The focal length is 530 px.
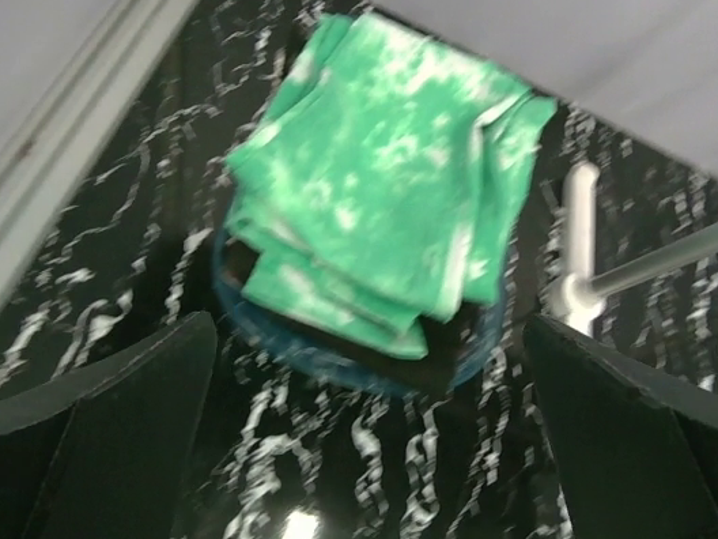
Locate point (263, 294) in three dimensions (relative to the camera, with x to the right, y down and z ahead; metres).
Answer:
(-0.066, 0.017, 0.370)

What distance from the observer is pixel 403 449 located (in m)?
0.484

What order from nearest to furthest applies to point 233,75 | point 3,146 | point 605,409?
point 605,409 < point 3,146 < point 233,75

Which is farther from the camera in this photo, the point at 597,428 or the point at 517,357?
the point at 517,357

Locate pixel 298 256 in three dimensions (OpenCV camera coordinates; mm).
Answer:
(-44, -10, 387)

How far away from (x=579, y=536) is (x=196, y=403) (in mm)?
93

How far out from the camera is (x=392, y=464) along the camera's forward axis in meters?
0.477

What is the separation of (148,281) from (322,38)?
10.35 inches

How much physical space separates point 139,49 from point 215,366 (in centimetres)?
34.9

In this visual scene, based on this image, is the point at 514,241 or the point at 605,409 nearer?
the point at 605,409

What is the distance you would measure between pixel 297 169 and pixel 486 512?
0.353 m

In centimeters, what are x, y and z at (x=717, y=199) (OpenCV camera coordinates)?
(53.8, -10.5, 76.4)

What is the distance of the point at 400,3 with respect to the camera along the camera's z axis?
0.676 metres

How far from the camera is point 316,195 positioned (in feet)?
1.277

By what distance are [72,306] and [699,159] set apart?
0.834m

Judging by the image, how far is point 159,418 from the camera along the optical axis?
0.108 m

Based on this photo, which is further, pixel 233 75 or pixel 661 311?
pixel 661 311

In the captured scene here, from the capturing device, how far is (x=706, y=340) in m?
0.651

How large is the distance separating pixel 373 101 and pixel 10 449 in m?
0.427

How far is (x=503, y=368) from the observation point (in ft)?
1.793

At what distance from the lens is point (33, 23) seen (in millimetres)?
474

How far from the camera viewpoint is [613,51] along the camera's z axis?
646mm

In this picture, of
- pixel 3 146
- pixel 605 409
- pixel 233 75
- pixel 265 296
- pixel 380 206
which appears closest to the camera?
pixel 605 409
